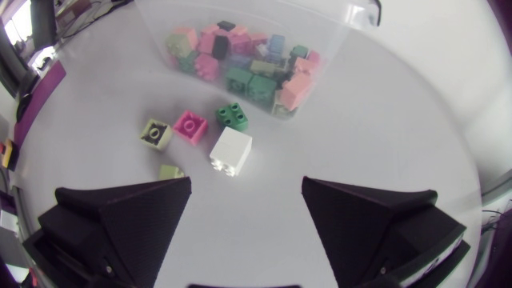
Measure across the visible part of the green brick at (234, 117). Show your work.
Physical size: about 3.1 cm
Opposite edges: (221, 125), (244, 113)
Size in the image = sqrt((244 - 221)^2 + (125 - 113)^2) = 26 px
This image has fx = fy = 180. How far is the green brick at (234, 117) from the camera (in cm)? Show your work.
Distance = focal length * physical size / size in the image = 180 * 3.1 / 26 = 21.5 cm
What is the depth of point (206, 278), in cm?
14.8
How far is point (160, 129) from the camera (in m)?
0.208
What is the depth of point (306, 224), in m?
0.180
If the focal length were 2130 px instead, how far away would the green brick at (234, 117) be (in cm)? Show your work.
Distance = focal length * physical size / size in the image = 2130 * 3.1 / 26 = 254.0 cm
